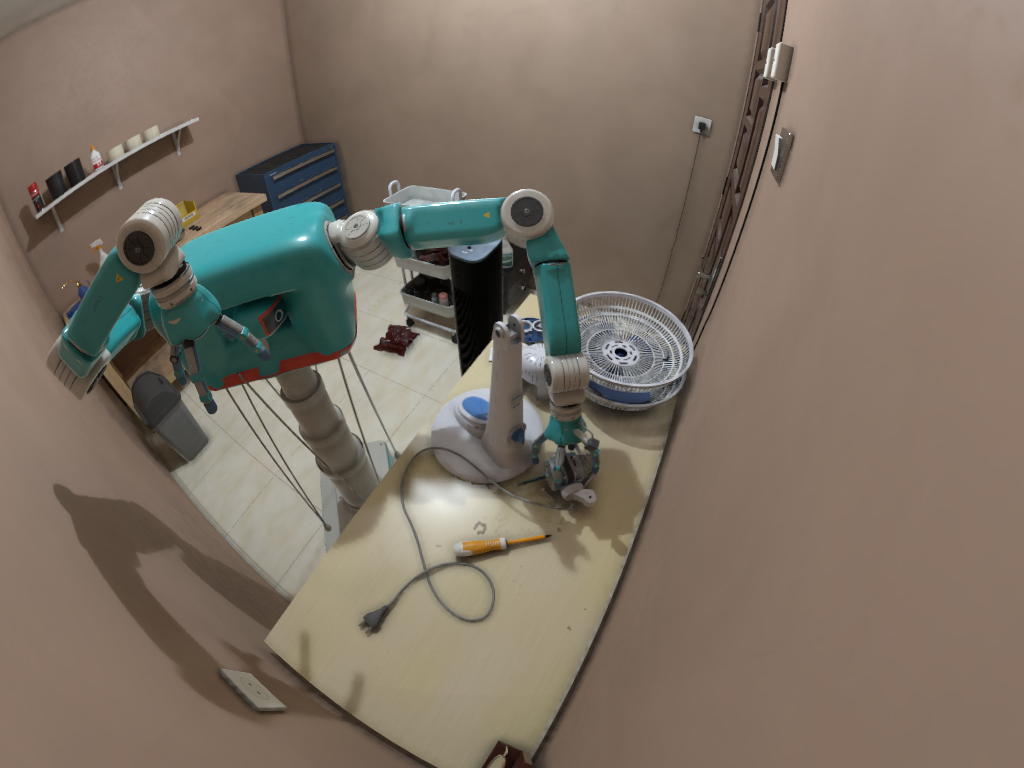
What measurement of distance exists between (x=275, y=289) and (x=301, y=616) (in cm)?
63.7

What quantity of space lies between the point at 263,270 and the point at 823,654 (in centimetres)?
81.3

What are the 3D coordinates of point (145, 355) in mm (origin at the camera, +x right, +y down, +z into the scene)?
(-2551, -198, 1923)

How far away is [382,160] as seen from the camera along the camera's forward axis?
2.455 meters

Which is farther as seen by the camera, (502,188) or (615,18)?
(502,188)

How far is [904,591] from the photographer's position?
77mm

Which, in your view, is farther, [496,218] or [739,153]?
[739,153]

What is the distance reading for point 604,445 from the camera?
3.004 ft

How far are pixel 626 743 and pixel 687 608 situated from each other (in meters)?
0.140

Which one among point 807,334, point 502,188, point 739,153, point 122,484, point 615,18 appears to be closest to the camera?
point 807,334

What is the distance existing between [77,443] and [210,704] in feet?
2.536

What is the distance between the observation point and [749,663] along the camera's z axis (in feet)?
0.513

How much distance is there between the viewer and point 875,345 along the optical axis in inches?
6.13

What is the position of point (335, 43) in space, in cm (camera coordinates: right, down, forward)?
(-122.7, -236.8, 184.1)

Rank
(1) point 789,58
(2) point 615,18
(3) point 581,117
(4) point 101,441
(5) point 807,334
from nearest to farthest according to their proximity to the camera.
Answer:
(5) point 807,334 < (1) point 789,58 < (4) point 101,441 < (2) point 615,18 < (3) point 581,117

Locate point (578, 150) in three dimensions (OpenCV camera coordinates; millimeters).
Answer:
(359, -1260, 1867)

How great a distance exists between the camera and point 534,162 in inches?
79.95

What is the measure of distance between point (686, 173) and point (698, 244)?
1.334ft

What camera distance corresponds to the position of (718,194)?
5.480 ft

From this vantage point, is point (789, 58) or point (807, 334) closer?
point (807, 334)

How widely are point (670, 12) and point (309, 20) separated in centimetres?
245.4

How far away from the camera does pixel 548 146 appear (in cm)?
192.3

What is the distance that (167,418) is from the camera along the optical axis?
147.9cm
